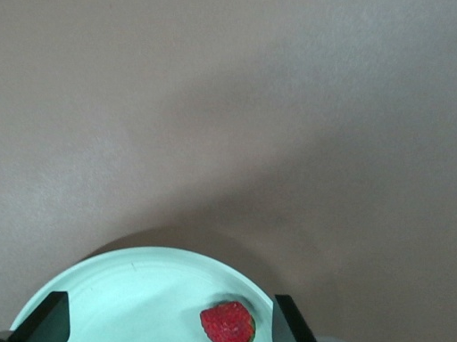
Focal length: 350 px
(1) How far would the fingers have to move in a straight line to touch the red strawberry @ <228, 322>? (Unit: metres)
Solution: Around 0.066 m to the red strawberry @ <228, 322>.
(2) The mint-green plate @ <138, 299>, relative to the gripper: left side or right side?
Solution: For the mint-green plate @ <138, 299>, it's left.
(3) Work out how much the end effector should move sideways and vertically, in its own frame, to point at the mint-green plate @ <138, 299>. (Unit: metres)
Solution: Move 0.027 m to the left and 0.023 m down.
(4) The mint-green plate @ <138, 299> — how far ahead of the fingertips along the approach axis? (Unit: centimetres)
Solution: Approx. 7.0 cm.
